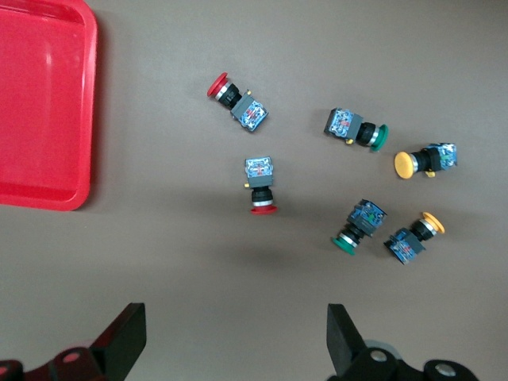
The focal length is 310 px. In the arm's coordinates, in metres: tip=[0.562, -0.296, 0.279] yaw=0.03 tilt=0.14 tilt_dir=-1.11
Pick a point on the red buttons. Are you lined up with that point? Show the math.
Red buttons: at (237, 104)
Where the gripper would land: (237, 196)
Offset right in the image ≈ 0.004 m
Offset up in the image ≈ 0.126 m
Image right, in the arm's axes = (cos(yaw), sin(yaw)) = (cos(0.03), sin(0.03)) = (1.000, 0.030)
Image up, in the arm's axes = (-sin(yaw), cos(yaw)) = (-0.030, 1.000)
Move = offset right * image right + offset up * image up = 0.004 * (1.000, 0.030) + 0.126 * (-0.030, 1.000) = (0.000, 0.126) m
Goal = tip + move = (0.562, -0.296) + (0.000, 0.126) = (0.562, -0.170) m
Length of the move = sqrt(0.000^2 + 0.126^2) = 0.126 m
Lined up (within 0.02 m)? 0.126 >= 0.02, so no
